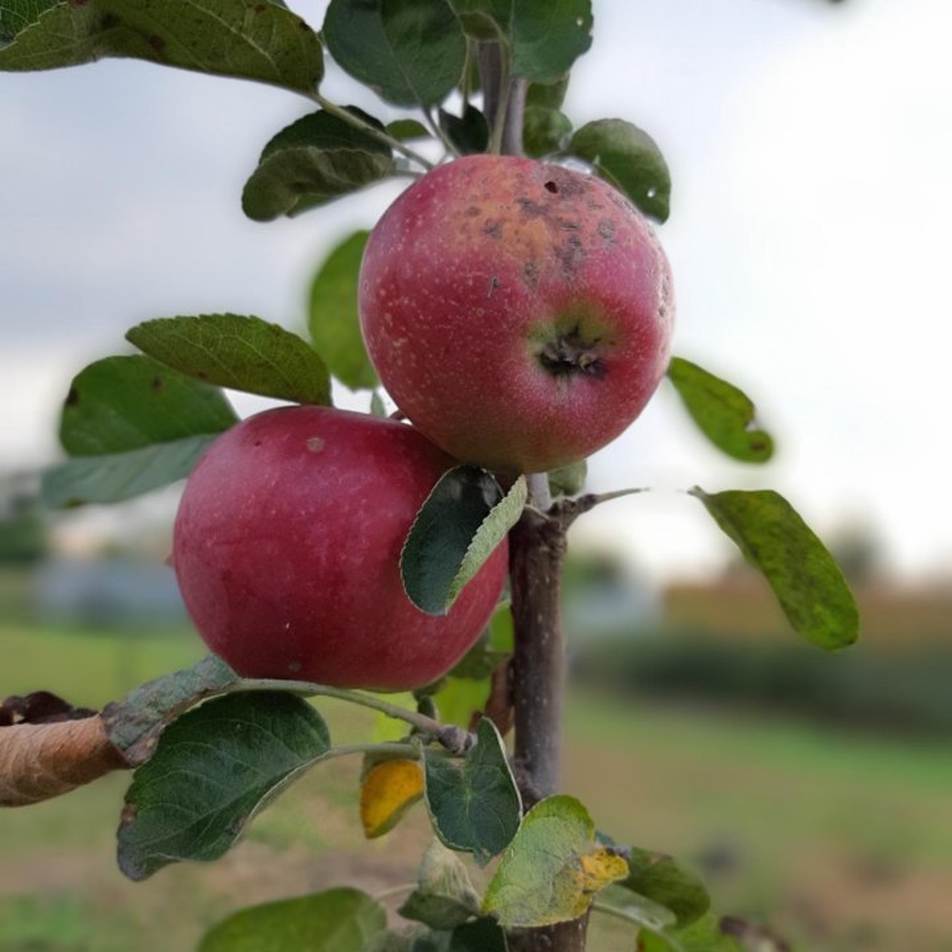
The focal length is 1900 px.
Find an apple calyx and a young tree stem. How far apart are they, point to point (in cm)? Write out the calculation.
Apple calyx: at (571, 356), depth ~ 41.0 cm
Young tree stem: at (533, 579), depth ~ 46.2 cm
Gap across the image ~ 5.2 cm
Depth gap = 46.2 - 41.0 = 5.2 cm
Straight-line distance = sqrt(gap across the image**2 + depth gap**2) = sqrt(5.2**2 + 5.2**2) = 7.4 cm
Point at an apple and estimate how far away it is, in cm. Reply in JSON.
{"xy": [319, 552], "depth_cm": 42.2}
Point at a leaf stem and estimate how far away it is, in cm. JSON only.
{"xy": [365, 700], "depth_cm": 44.1}
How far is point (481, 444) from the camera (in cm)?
42.1
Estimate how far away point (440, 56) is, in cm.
44.6
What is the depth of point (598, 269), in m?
0.41
